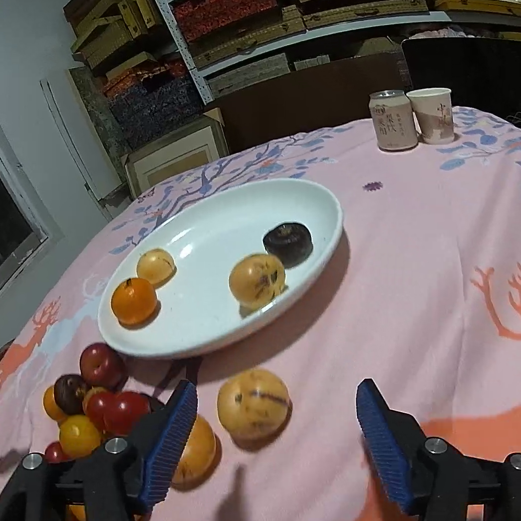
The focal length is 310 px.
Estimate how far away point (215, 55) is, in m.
1.034
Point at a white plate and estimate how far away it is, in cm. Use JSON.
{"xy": [325, 205], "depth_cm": 27.8}
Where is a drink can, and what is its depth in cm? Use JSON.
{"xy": [392, 120], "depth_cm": 36.7}
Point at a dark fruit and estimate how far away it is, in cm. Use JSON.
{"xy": [288, 242], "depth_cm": 24.9}
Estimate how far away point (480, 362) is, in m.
0.144
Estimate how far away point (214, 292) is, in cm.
27.6
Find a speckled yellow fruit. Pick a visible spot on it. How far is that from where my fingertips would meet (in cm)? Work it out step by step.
Where the fingertips would meet: at (280, 391), depth ≈ 12.9 cm
Speckled yellow fruit: at (253, 404), depth ≈ 15.0 cm
Ahead = object depth − fingertip depth = 15.0 − 12.9 = 2.1 cm
Right of the fingertips ≈ -1.3 cm
Down from the fingertips ≈ 1.3 cm
Straight-line distance = √(ahead² + right² + down²) = √(2.1² + (-1.3)² + 1.3²) = 2.8 cm
